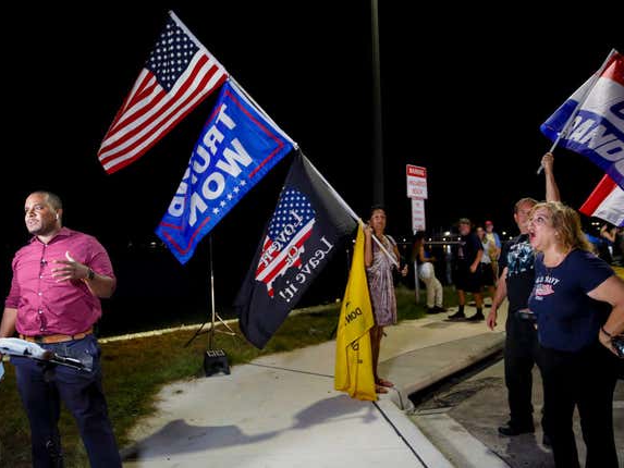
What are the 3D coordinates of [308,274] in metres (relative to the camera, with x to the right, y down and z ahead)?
(-0.03, 0.36, 4.41)

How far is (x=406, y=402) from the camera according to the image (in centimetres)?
502

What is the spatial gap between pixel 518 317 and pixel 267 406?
2.42 m

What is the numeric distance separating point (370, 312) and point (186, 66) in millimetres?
2862

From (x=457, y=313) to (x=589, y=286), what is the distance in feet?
24.1

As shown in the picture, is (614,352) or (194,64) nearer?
(614,352)

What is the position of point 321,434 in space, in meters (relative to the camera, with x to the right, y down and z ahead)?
(0.08, 1.64, 4.06)

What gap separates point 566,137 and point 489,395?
277cm

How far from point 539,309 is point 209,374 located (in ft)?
12.9

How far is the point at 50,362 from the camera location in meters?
2.88

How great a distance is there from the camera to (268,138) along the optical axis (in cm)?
446

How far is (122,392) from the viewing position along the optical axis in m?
5.11

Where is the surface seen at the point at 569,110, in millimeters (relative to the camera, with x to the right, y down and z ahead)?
(2642, -1271, 5120)

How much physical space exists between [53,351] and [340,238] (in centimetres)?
242

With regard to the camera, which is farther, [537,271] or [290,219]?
[290,219]

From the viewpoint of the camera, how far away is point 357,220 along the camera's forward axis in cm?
462

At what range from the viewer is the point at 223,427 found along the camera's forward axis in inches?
168

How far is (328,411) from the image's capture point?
15.0 ft

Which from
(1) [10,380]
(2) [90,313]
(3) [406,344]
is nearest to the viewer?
(2) [90,313]

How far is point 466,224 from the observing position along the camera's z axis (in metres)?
9.46

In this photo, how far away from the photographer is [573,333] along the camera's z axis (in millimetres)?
2841

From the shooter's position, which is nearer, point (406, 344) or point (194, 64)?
point (194, 64)

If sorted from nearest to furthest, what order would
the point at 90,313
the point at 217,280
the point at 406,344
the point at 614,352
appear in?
the point at 614,352 → the point at 90,313 → the point at 406,344 → the point at 217,280
